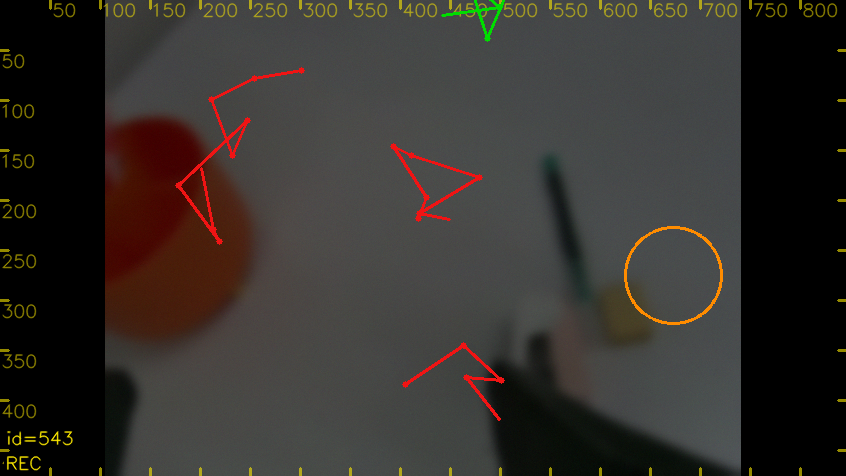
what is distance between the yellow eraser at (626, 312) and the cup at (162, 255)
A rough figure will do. About 27 cm.
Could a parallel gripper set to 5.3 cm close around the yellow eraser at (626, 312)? Yes.
